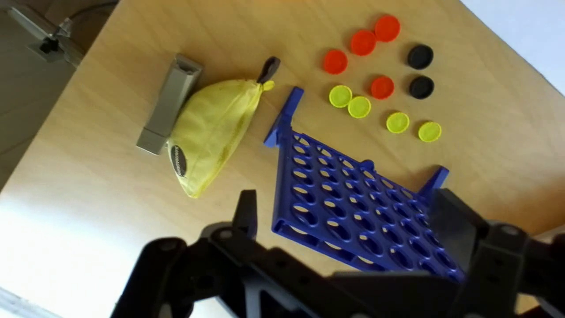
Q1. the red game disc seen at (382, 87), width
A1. 32 millimetres.

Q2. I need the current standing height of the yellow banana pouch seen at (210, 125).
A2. 49 millimetres.

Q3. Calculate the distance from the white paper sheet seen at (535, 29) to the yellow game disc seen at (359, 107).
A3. 234 millimetres.

